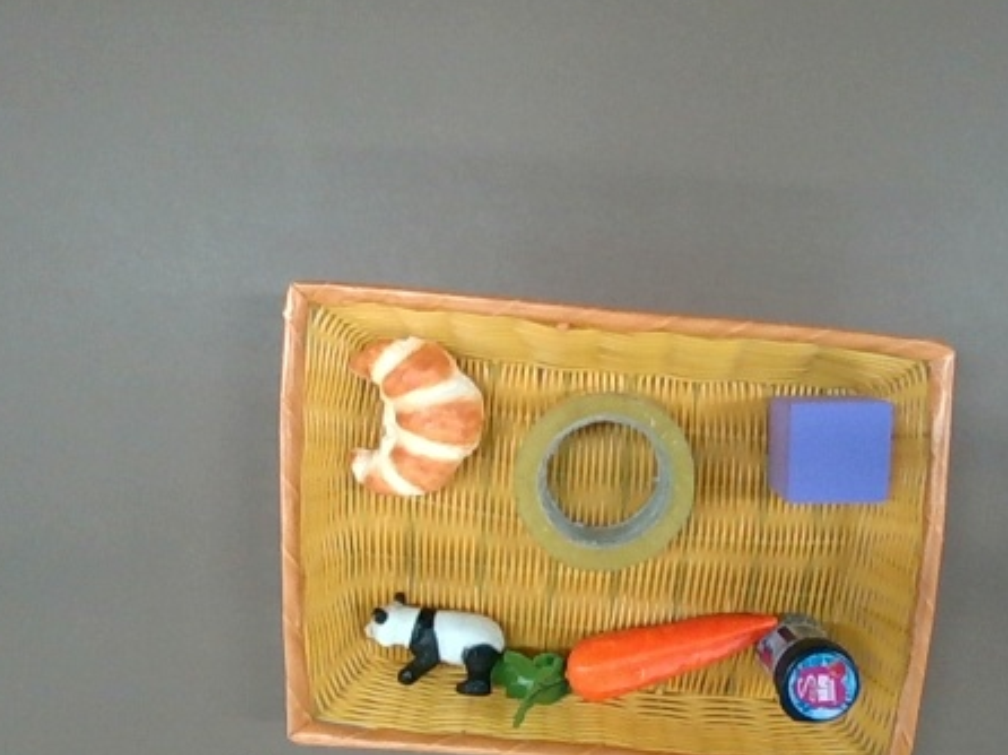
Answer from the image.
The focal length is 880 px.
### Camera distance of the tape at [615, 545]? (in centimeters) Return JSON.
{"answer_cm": 54.7}

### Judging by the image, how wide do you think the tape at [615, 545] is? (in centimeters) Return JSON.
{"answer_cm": 11.2}

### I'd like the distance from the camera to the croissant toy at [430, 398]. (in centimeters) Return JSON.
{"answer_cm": 53.1}

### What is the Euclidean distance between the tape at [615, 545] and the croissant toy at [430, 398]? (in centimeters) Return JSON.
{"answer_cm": 14.5}

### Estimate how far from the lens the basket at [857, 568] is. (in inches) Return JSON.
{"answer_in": 23.0}

